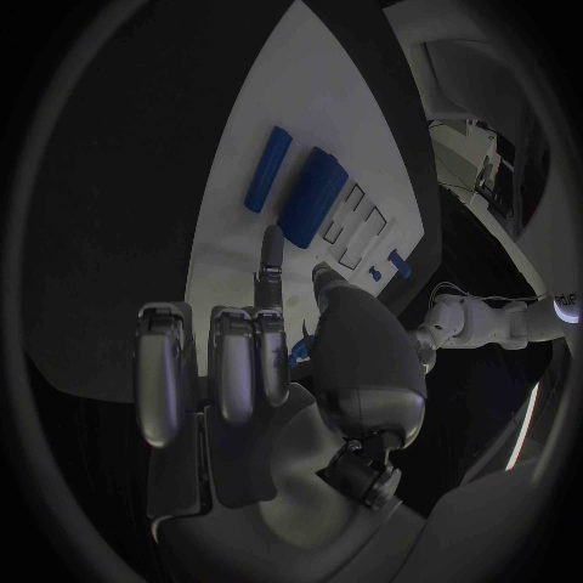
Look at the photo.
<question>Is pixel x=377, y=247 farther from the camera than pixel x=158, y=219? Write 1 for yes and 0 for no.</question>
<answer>1</answer>
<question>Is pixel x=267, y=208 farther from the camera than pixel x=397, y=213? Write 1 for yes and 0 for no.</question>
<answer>0</answer>
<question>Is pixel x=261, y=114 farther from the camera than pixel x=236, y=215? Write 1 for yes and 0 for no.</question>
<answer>0</answer>
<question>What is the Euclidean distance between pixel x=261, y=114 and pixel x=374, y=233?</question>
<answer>16.1cm.</answer>
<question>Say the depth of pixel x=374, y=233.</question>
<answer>17.9cm.</answer>
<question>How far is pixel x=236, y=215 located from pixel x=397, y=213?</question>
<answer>22.7cm.</answer>
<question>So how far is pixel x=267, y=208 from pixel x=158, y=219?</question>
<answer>9.1cm.</answer>
